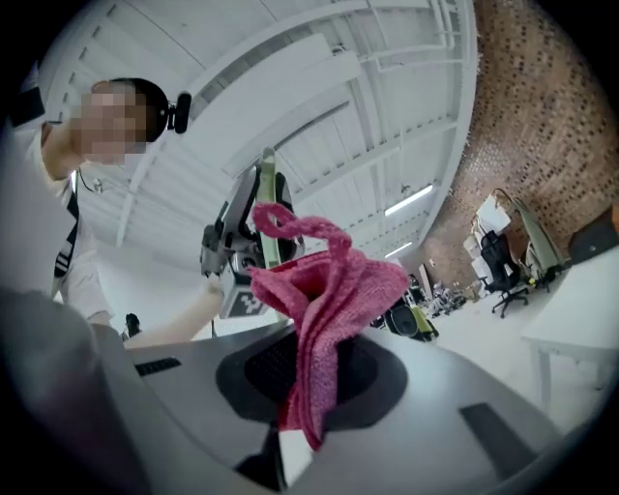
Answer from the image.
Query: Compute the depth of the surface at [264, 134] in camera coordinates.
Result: 1.1m
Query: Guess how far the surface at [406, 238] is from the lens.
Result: 5.4m
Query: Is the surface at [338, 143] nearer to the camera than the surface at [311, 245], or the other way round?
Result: the surface at [338, 143]
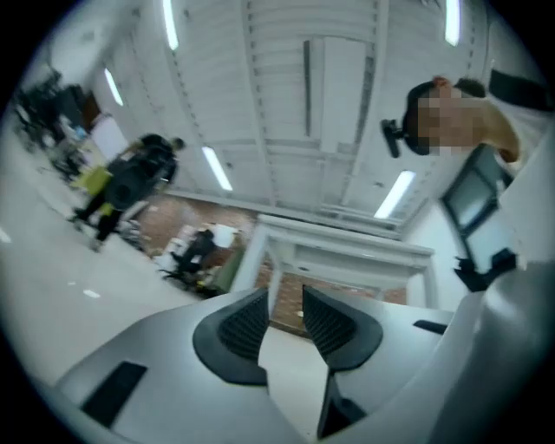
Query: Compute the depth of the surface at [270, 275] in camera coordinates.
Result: 2.5m
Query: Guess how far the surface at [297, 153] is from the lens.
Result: 2.4m
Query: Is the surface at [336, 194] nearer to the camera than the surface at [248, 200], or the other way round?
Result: the surface at [336, 194]
